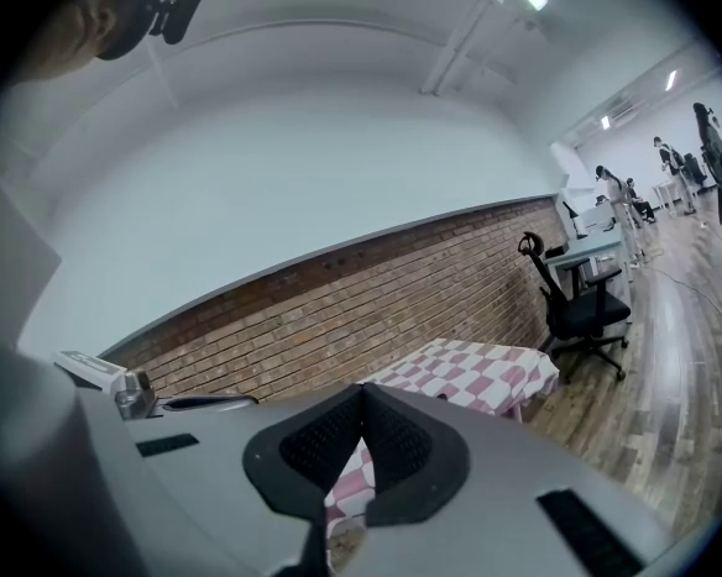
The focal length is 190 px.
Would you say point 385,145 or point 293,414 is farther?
point 385,145

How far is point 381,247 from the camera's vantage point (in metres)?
1.058

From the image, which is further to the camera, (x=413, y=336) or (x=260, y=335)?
(x=413, y=336)

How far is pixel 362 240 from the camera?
0.957 m

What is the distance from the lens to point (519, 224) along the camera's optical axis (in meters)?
1.425

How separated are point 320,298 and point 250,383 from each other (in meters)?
0.564

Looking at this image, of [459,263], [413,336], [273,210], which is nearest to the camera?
[273,210]

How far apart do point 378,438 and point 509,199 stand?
1913mm

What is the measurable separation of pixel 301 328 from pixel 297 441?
35.09 inches

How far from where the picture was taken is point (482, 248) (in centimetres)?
123.5

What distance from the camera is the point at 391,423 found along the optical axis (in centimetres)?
7.6

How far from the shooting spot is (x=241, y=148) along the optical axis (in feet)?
2.728

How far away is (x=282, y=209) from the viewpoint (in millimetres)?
835

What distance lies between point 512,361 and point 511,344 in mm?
965

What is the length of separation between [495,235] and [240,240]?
1743 mm

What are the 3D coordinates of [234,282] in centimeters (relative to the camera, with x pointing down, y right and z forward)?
(-3.0, -56.4, 74.7)

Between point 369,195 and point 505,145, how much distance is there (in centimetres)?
194.9

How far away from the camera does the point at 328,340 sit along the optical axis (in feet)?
2.991

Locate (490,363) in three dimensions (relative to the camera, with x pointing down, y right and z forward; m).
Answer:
(0.260, 0.445, 0.537)

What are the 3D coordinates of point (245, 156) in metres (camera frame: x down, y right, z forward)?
(-0.739, -0.648, 0.831)

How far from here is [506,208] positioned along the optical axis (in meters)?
1.409

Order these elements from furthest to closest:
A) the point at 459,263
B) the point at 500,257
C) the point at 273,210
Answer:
the point at 500,257, the point at 459,263, the point at 273,210

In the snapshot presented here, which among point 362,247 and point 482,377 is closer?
point 482,377
